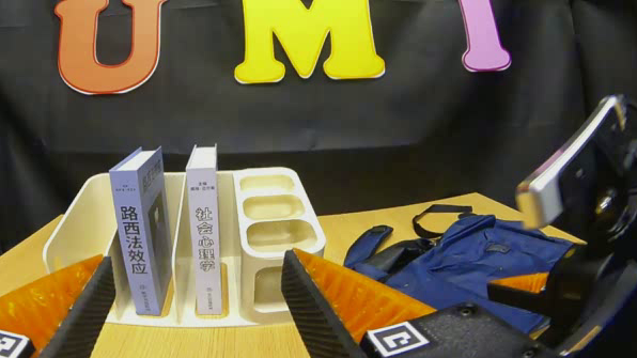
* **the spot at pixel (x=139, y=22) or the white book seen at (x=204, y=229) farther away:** spot at pixel (x=139, y=22)
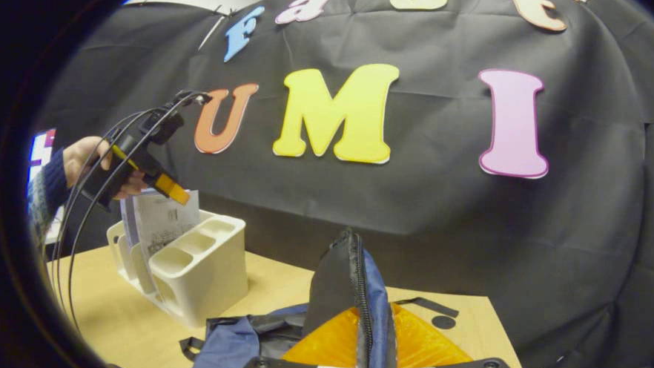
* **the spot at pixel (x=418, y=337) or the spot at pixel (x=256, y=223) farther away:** spot at pixel (x=256, y=223)
